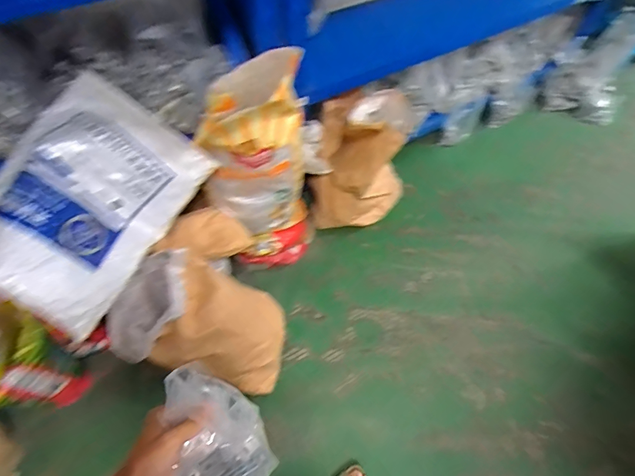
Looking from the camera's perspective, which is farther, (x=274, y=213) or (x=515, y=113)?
(x=515, y=113)

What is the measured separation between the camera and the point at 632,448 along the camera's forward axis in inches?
47.57

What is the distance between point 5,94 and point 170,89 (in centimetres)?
42.9

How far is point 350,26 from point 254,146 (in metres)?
0.66

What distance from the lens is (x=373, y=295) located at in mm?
1485

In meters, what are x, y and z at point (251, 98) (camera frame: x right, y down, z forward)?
(-0.174, -0.367, 1.030)

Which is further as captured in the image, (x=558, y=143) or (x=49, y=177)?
(x=558, y=143)

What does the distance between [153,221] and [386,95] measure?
0.86 metres

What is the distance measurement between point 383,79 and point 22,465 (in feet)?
5.84

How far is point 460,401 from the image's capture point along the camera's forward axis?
1.35 m

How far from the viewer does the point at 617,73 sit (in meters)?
2.26

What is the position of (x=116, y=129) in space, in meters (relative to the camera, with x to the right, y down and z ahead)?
(-0.495, -0.267, 0.961)

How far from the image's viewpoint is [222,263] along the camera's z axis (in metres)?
1.33

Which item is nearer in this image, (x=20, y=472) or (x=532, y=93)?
(x=20, y=472)

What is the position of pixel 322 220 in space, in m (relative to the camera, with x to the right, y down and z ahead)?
(0.020, -0.072, 1.639)

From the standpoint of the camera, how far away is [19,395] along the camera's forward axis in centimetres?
113.3

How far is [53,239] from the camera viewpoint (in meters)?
0.88

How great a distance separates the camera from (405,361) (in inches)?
54.81

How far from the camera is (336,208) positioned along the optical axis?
5.131 ft

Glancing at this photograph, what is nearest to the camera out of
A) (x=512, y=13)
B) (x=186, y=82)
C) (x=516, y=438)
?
(x=186, y=82)

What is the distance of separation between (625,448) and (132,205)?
1.62 m

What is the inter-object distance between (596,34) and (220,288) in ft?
7.78

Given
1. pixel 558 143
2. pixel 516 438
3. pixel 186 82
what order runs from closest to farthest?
pixel 186 82
pixel 516 438
pixel 558 143
